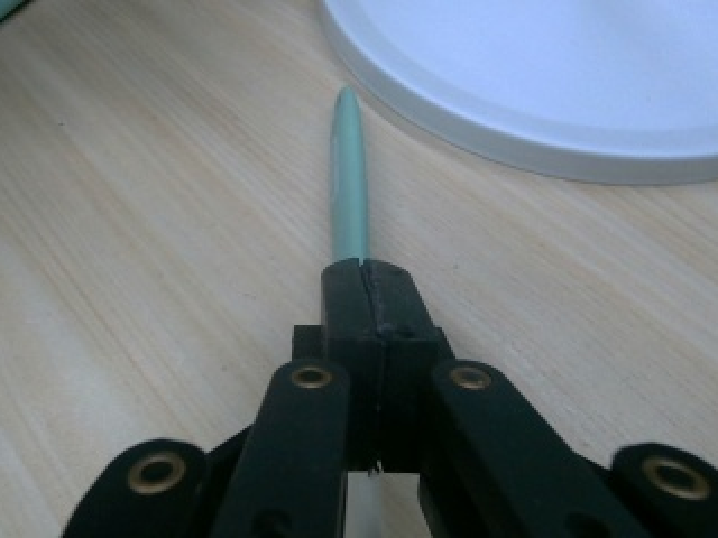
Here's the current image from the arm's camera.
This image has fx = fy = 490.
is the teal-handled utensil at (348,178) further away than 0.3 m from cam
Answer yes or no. no
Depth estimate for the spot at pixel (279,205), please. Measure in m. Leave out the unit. 0.152
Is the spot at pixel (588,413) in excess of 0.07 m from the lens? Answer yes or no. yes
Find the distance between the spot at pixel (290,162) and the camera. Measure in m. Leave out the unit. 0.159
